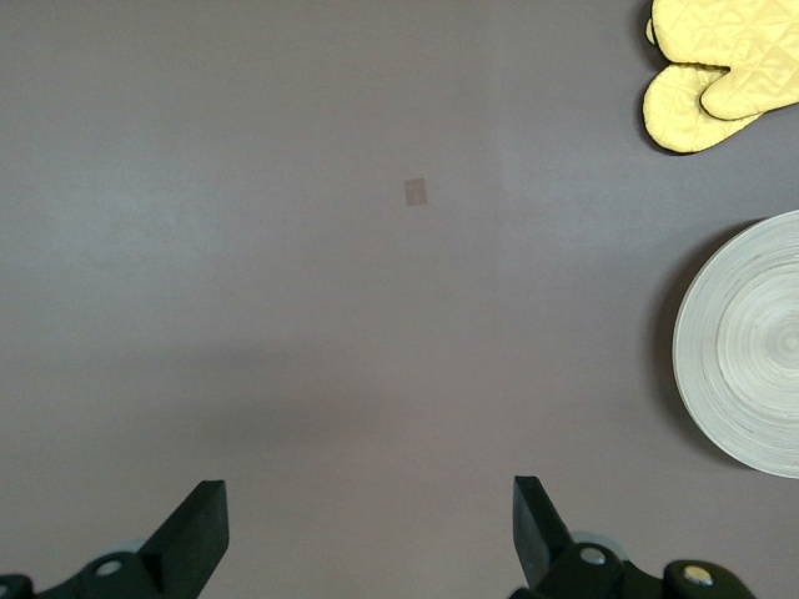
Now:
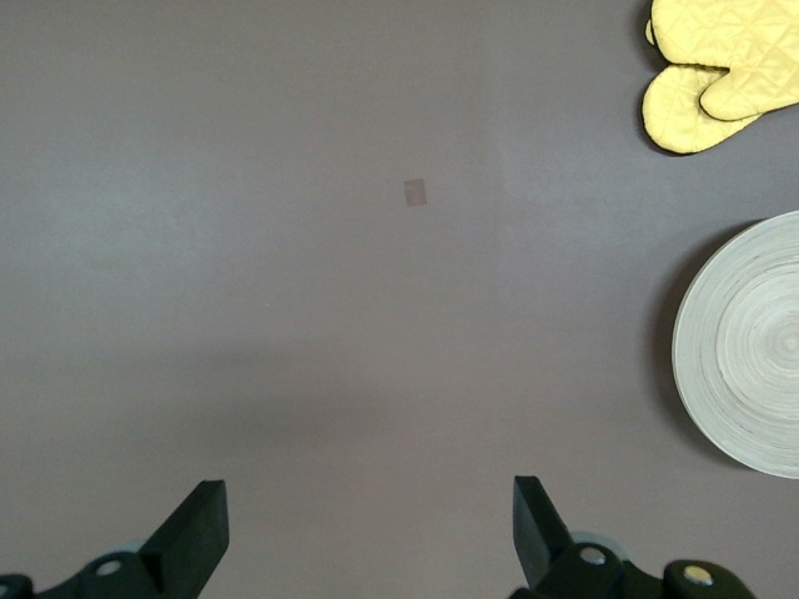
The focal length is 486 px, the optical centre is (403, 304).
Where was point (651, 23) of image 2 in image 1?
[651, 22]
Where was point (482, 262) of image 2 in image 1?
[483, 262]
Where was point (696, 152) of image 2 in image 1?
[696, 152]
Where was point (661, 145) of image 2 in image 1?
[661, 144]
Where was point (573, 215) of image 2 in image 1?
[574, 214]
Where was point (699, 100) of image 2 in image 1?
[700, 99]
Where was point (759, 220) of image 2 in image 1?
[760, 219]
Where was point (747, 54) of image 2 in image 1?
[747, 53]
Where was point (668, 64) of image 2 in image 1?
[669, 63]
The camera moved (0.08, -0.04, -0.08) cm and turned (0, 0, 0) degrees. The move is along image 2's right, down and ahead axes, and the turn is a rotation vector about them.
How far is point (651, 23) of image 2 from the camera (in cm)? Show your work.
Match in image 1: (651, 22)
Lens distortion: small
Without the rotation = (651, 22) rotated by (0, 0, 0) degrees = (651, 22)
Disparity in y = 22 − 23 = -1 px, too small to triangulate
Depth by eye ≈ 51.9 cm
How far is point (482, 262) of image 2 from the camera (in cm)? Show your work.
Match in image 1: (483, 262)
Lens distortion: small
Without the rotation = (483, 262) rotated by (0, 0, 0) degrees = (483, 262)
Disparity in x = 483 − 482 = 1 px, too small to triangulate
Depth by eye ≈ 56.6 cm
